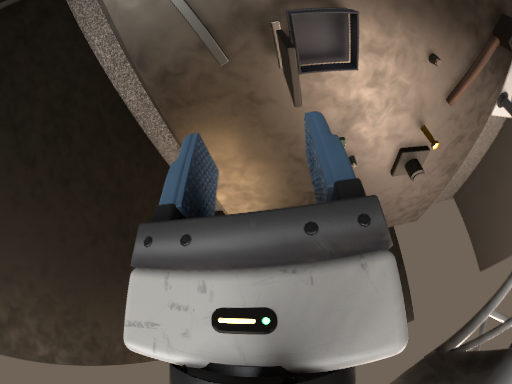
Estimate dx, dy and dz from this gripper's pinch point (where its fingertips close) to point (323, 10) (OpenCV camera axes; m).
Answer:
(0.111, -0.269, 0.107)

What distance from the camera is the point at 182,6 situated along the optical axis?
0.805 ft

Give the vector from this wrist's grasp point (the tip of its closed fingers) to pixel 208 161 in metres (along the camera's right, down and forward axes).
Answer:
(-0.030, 0.011, 0.000)

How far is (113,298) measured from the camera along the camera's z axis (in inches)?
34.10

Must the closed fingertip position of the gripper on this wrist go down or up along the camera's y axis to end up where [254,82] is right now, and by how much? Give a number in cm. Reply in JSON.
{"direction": "up", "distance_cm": 20.5}

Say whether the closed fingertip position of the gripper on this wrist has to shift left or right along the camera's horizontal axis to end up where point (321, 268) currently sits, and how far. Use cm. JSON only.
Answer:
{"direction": "right", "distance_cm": 1.8}

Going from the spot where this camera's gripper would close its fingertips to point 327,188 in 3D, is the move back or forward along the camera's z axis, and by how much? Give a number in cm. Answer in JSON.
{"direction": "back", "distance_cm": 4.9}

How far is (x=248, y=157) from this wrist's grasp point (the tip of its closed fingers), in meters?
0.475

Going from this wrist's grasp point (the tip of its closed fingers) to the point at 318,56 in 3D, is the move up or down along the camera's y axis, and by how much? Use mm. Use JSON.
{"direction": "up", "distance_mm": 241}

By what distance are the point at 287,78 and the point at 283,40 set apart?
2.33 inches

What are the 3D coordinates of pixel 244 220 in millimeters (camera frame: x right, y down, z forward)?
(-4, 10, 69)

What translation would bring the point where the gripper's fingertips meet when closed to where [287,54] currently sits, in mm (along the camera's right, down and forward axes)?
(33, -116, 56)

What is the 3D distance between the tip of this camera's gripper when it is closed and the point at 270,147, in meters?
0.450

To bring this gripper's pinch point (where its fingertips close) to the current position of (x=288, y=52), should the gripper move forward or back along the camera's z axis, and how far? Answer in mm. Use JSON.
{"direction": "forward", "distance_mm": 53}

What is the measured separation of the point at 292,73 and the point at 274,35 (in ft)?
0.498

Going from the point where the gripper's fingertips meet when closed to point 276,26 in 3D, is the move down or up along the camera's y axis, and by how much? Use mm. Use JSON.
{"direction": "up", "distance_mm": 242}

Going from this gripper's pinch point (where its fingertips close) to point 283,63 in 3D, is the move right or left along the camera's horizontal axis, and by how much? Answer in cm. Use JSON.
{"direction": "right", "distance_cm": 3.9}

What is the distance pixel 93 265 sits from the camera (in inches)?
31.40

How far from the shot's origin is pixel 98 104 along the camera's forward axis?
0.921 metres

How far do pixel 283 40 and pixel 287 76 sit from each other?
5.3cm
